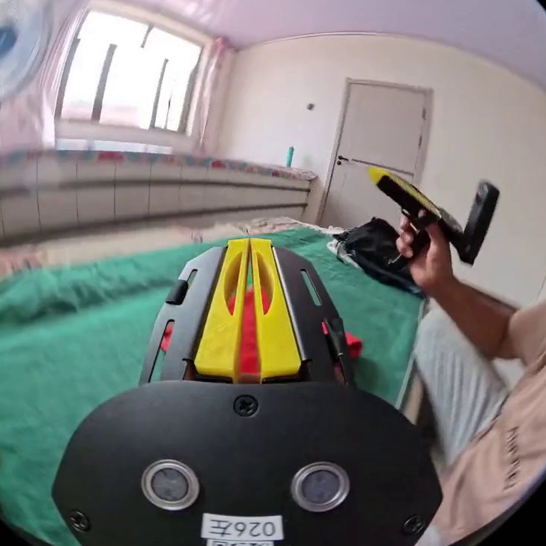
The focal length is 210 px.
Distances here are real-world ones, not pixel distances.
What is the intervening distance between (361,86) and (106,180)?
3827 millimetres

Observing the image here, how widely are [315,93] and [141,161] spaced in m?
3.345

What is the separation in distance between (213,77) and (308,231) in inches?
180.79

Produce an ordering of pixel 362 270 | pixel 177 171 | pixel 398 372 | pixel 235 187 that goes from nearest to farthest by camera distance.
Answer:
pixel 398 372
pixel 362 270
pixel 177 171
pixel 235 187

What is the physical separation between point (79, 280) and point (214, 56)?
217.73 inches

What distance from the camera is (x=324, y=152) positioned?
10.253 feet

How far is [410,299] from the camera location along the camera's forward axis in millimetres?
911

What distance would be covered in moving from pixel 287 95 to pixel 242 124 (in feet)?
3.822

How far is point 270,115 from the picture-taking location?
3.387m

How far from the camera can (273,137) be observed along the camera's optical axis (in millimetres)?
3486

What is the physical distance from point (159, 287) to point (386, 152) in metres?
3.444

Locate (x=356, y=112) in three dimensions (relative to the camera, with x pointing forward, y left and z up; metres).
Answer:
(2.633, -1.434, 2.505)

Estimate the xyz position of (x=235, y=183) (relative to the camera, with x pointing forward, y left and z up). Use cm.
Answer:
(210.7, 39.6, 96.4)

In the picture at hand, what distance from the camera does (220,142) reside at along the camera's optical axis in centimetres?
413.7

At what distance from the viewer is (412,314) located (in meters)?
0.798

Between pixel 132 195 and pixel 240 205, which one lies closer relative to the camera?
pixel 132 195

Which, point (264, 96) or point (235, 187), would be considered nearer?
point (235, 187)

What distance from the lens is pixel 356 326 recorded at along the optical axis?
681 millimetres

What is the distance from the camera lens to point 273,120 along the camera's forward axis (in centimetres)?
337.7

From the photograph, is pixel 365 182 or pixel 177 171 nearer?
pixel 177 171

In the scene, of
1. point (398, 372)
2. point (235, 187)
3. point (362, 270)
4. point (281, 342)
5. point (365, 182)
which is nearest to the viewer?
point (281, 342)

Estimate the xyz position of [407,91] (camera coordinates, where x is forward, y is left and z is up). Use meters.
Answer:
(2.088, -2.186, 2.664)

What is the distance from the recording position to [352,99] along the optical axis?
258.7 cm
